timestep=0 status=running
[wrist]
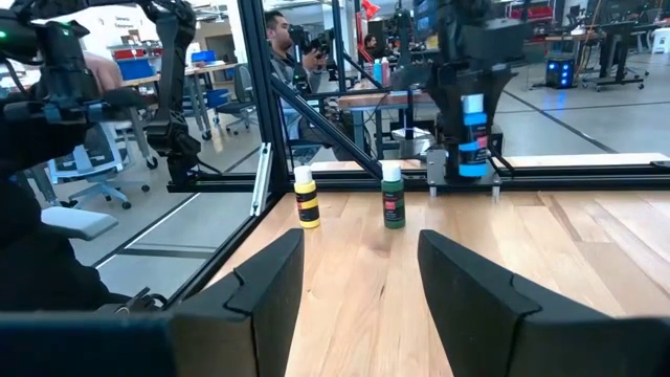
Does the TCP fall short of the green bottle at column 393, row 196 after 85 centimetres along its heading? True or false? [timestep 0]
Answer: false
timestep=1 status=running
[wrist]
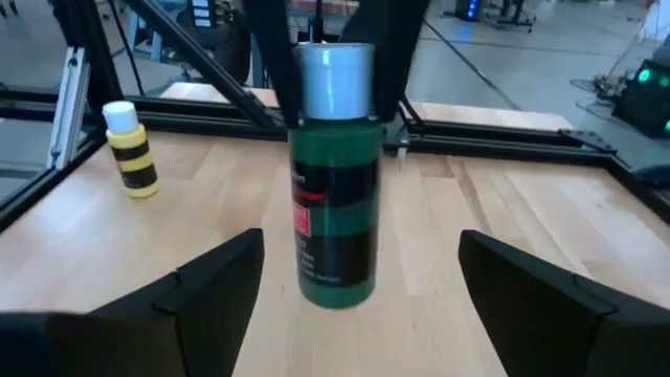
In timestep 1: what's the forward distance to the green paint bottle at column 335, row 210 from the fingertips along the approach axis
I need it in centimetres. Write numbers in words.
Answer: one centimetre
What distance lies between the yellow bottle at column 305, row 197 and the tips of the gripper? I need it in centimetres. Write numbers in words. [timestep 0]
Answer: forty-three centimetres
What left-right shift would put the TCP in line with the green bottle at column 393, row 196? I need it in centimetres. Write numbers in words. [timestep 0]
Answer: right eight centimetres
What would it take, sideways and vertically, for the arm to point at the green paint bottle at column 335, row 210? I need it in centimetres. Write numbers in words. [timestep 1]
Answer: left one centimetre and up one centimetre
